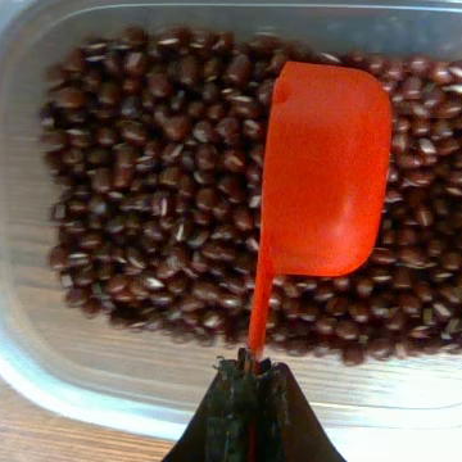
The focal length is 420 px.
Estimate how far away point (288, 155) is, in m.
0.10
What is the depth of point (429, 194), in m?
0.13
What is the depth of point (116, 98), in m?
0.12
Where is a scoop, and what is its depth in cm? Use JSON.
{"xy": [330, 122], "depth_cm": 10.1}
